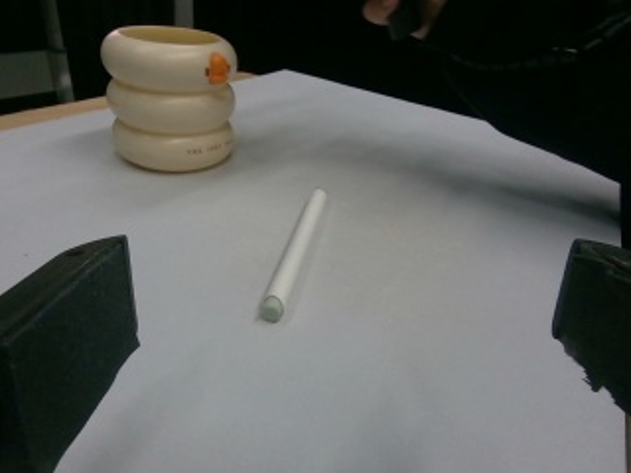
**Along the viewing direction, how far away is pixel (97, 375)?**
7.2 cm

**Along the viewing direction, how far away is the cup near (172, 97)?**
31.6 cm

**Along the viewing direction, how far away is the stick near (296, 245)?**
26.6 cm

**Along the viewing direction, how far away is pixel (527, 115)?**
33.5 cm

